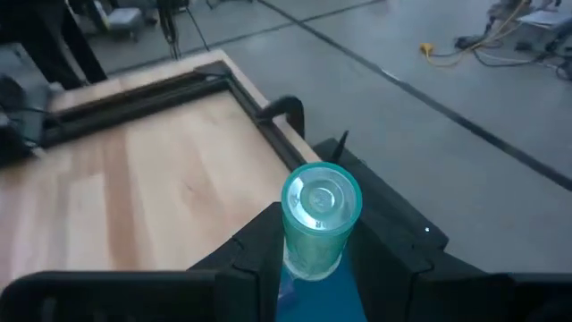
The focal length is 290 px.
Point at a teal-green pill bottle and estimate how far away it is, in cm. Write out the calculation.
Pixel: (320, 190)
Edge pixels: (283, 221), (355, 221)
Span in pixels = 355 − 283 = 72 px
True span ≈ 2.0 cm
Depth = focal length × true span ÷ span in pixels = 290 × 2.0 ÷ 72 = 8.1 cm
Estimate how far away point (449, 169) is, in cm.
144.4
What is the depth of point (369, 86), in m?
2.011
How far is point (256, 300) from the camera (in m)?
0.059
